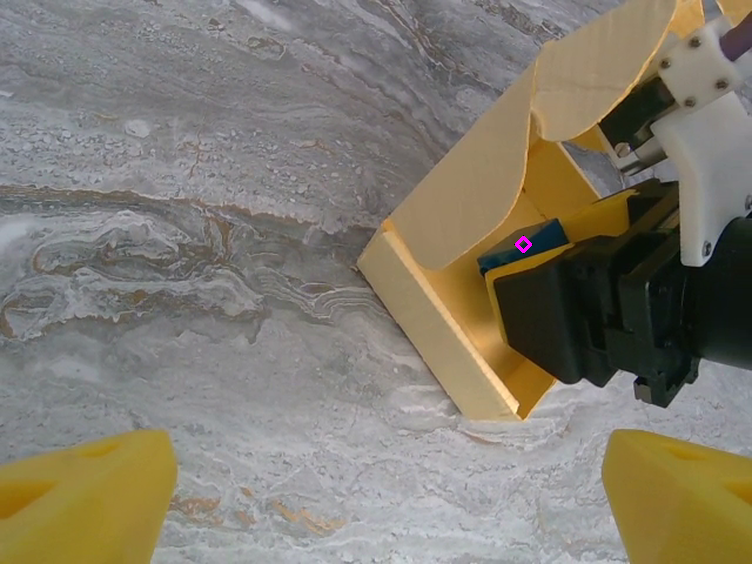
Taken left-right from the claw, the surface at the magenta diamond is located 0.07 m to the right.
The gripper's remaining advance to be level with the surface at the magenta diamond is 0.16 m.
